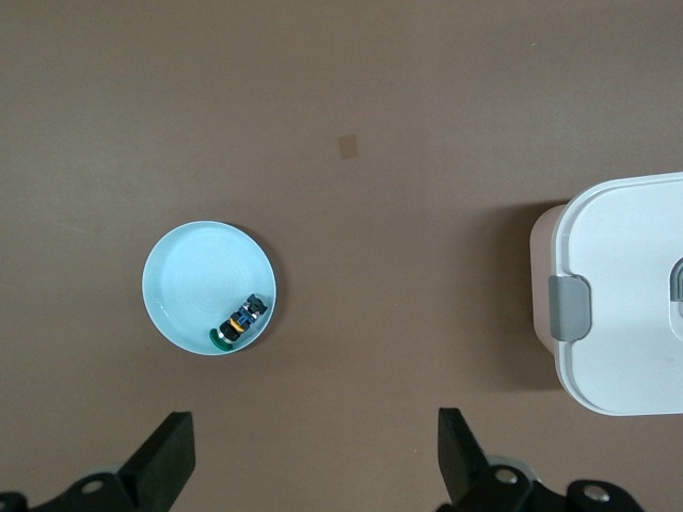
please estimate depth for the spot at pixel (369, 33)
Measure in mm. 523mm
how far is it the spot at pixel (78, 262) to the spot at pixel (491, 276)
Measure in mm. 574mm
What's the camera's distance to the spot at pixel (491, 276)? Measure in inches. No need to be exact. 22in
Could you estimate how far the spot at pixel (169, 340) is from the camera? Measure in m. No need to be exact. 0.59m
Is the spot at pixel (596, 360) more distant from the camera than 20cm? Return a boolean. True
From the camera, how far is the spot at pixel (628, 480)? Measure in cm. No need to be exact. 57cm
